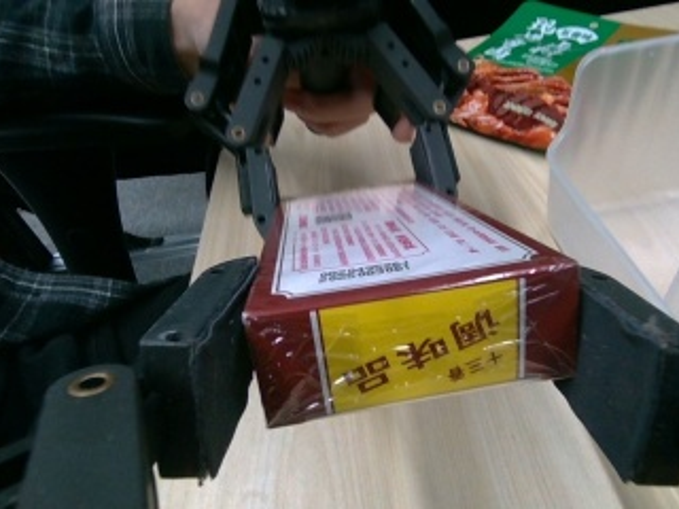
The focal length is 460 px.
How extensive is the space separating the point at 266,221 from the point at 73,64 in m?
0.24

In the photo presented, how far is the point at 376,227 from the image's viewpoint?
0.377 feet

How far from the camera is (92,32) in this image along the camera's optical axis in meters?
0.30

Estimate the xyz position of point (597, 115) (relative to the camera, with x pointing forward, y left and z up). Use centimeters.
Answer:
(23.2, -13.3, 7.2)

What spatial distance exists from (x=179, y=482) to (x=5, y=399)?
0.17 meters

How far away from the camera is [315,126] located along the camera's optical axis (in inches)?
10.08

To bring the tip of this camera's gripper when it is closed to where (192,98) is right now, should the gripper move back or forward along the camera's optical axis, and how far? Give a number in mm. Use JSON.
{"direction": "forward", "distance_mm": 71}

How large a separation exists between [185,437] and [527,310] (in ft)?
0.19

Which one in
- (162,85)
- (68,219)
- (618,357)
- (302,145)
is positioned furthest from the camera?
(68,219)

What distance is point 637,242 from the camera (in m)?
0.24

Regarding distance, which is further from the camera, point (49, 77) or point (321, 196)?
point (49, 77)

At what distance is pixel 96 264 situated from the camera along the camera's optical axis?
1.596ft

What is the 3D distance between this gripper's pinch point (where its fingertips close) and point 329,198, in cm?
7.1

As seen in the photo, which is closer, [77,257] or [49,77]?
[49,77]

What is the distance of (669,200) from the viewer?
0.26 metres

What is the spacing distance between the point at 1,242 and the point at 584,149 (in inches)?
49.02

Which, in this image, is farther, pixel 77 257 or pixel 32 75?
pixel 77 257

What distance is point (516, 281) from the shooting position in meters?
0.07

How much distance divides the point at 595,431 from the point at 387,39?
165mm

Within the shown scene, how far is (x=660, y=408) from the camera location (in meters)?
0.06

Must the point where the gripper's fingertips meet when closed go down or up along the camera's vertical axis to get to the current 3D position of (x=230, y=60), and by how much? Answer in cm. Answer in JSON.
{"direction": "up", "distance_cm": 8.6}

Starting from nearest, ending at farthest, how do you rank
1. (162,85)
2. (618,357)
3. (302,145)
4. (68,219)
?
(618,357), (162,85), (302,145), (68,219)

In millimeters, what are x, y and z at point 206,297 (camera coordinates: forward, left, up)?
(80, 23, -8)

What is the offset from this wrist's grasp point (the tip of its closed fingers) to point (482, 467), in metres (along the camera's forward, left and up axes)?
(0.064, -0.042, -0.076)

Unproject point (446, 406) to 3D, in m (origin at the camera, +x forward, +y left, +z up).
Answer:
(0.196, -0.046, -0.065)

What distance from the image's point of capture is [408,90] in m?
0.19

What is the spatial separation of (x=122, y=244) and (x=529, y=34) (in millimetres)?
469
